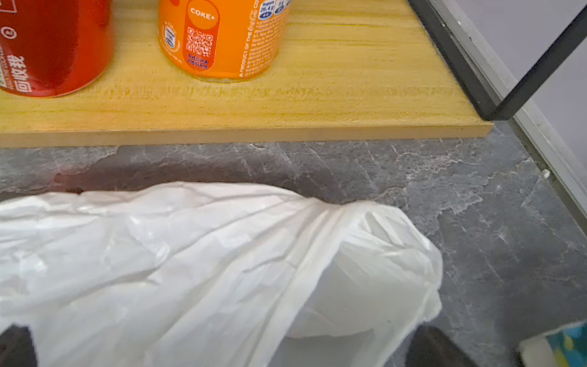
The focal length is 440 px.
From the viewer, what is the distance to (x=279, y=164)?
21.8 cm

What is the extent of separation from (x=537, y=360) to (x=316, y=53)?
159 mm

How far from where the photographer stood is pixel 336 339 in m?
0.181

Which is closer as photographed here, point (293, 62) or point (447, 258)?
point (447, 258)

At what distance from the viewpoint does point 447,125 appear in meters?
0.250

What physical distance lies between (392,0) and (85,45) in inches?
8.26

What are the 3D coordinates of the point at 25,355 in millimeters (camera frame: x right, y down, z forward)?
(-56, 33, 90)

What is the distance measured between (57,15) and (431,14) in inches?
9.24

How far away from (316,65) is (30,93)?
14.9 centimetres

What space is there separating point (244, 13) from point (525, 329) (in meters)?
0.168

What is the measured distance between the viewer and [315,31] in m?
0.260

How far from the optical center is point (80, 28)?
6.36 inches

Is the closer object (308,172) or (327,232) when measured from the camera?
(327,232)

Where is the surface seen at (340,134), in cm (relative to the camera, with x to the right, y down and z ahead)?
(2.3, -2.5, 23.2)

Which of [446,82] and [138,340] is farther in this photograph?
[446,82]

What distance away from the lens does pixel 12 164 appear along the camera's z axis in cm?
17.7

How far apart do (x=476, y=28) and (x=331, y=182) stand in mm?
253

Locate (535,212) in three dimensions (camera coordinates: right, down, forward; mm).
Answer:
(117, 10, 246)

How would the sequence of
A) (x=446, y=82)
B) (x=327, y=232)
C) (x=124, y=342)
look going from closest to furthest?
1. (x=124, y=342)
2. (x=327, y=232)
3. (x=446, y=82)

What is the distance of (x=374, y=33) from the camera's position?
0.895ft

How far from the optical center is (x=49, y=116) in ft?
0.596

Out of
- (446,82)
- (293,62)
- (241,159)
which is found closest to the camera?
(241,159)

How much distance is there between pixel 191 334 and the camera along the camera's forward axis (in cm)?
11.2
